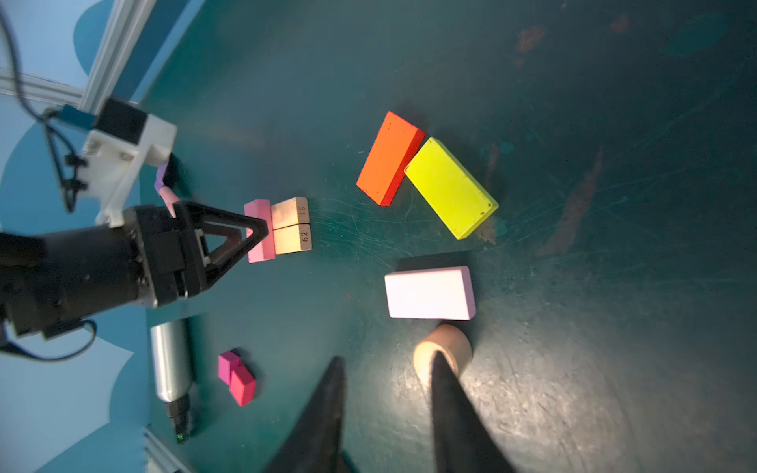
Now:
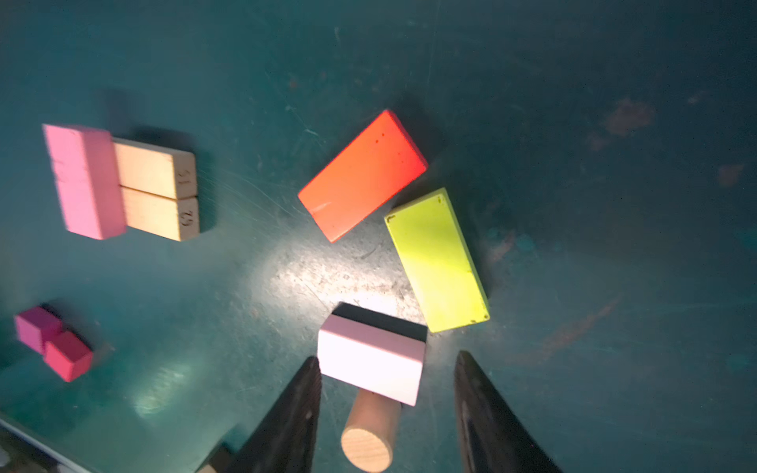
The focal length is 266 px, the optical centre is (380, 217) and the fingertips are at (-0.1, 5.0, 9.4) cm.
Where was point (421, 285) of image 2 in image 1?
[438, 203]
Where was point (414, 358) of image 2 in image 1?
[453, 268]
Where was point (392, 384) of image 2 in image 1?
[445, 303]
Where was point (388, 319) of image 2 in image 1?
[434, 256]
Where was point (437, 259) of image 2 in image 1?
[442, 180]
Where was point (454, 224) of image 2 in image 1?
[446, 152]
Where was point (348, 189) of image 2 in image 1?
[381, 165]
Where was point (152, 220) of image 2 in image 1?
[287, 243]
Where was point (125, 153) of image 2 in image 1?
[275, 209]
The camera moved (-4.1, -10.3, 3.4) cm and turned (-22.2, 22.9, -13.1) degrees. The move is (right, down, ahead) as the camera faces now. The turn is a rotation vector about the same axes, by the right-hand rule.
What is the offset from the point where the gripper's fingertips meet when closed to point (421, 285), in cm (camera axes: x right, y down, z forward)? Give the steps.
Same point in image 1: (438, 203)
Lens distortion: small
Corrected for the turn = (438, 203) rotated by (22.2, -22.9, 13.1) degrees = (345, 94)
Parallax in y = 94 - 285 = -191 px
Pixels from centre = 94 - 217 = -123 px
Depth = (focal length * move down - pixels from centre * move ahead) / parallax = (266 * (-10.3) - (-123) * 3.4) / (-191) = (-2739.8 - (-418.2)) / (-191) = -2321.6 / (-191) = 12.2 cm
Right of the camera: about 1.9 cm
Down from the camera: about 2.9 cm
From the fingertips = (right, down, depth) - fingertips = (1.9, 2.9, 12.2) - (-0.1, 5.0, 9.4) = (2.0, -2.1, 2.8) cm
Would the fingertips close on that exact spot? no
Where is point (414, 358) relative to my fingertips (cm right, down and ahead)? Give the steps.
Same point in image 1: (453, 268)
Lens distortion: small
Corrected for the turn = (453, 268) rotated by (22.2, -22.9, 13.1) degrees = (343, 166)
Parallax in y = 166 - 358 = -192 px
Pixels from centre = 166 - 217 = -51 px
Depth = (focal length * move down - pixels from centre * move ahead) / parallax = (266 * (-10.3) - (-51) * 3.4) / (-192) = (-2739.8 - (-173.4)) / (-192) = -2566.4 / (-192) = 13.4 cm
Right of the camera: about 1.7 cm
Down from the camera: about 6.6 cm
From the fingertips = (right, down, depth) - fingertips = (1.7, 6.6, 13.4) - (-0.1, 5.0, 9.4) = (1.8, 1.6, 4.0) cm
Would the fingertips close on that exact spot? no
